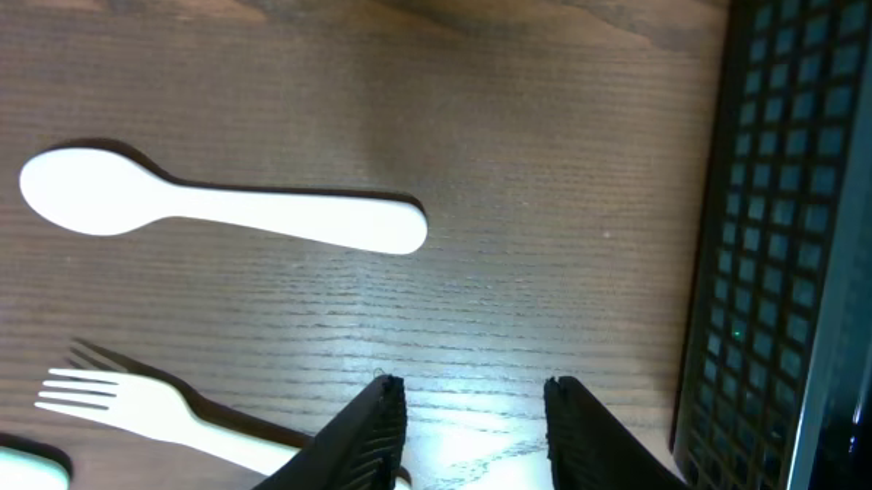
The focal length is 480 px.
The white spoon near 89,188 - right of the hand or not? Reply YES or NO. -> NO
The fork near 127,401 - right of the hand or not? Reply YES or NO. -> NO
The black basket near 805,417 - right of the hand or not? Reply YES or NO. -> YES
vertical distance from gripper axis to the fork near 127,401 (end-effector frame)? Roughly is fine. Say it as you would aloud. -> Down eight centimetres
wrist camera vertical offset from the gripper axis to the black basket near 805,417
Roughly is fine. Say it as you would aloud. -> Down three centimetres
